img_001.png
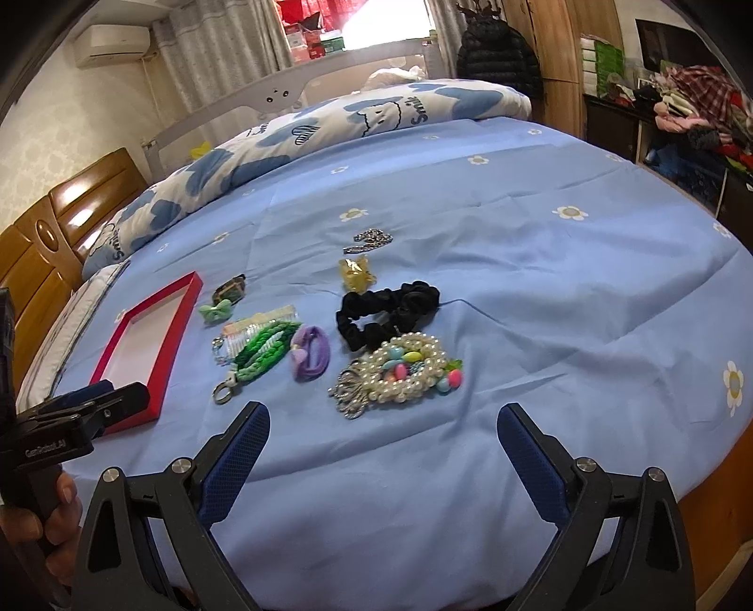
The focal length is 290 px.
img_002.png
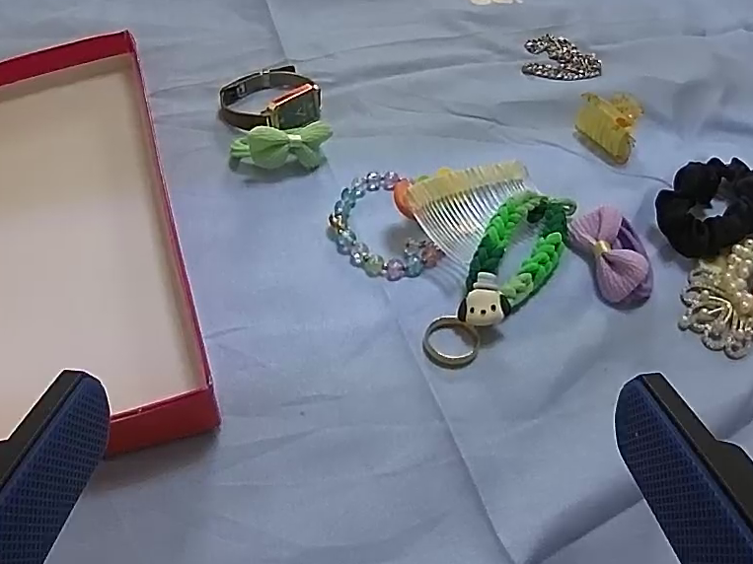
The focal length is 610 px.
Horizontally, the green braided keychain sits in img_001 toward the left.
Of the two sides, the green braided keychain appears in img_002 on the right.
